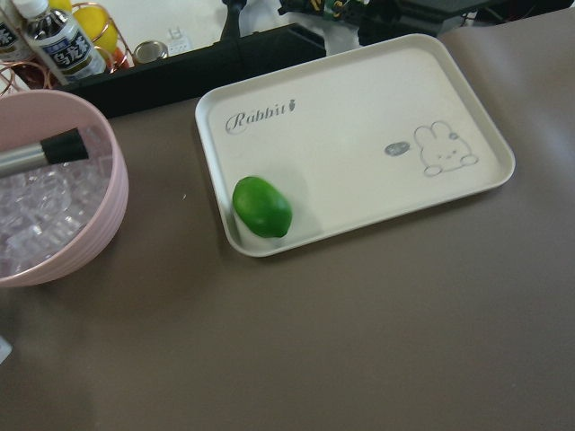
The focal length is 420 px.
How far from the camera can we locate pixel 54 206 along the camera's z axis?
1.242 ft

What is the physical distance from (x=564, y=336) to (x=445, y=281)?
10.9 cm

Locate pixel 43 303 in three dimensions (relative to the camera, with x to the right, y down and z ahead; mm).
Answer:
(-244, 86, 416)

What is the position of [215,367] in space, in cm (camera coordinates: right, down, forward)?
(-6.6, 13.6, 38.1)

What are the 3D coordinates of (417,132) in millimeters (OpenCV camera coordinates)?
(140, -93, 453)

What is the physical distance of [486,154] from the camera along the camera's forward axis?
1.430 feet

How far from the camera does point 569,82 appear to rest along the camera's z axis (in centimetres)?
46.1

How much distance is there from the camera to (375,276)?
399mm

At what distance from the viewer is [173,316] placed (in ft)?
1.317

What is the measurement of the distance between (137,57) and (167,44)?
66 mm

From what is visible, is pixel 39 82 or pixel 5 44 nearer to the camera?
pixel 5 44

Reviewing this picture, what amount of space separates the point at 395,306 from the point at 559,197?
0.654 feet

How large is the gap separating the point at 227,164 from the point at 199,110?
0.074 meters

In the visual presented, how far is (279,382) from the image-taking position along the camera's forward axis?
37.1cm

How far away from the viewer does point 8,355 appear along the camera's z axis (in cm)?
40.0

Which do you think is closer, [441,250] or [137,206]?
[441,250]

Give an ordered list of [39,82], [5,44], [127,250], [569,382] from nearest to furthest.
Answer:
[569,382] < [127,250] < [5,44] < [39,82]

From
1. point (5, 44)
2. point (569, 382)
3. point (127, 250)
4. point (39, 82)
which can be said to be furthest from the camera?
point (39, 82)

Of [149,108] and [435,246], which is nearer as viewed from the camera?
[435,246]

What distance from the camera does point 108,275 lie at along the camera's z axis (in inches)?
16.63

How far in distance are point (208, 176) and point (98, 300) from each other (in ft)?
0.551

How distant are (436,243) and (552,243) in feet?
0.354

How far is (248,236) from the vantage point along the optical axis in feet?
1.391
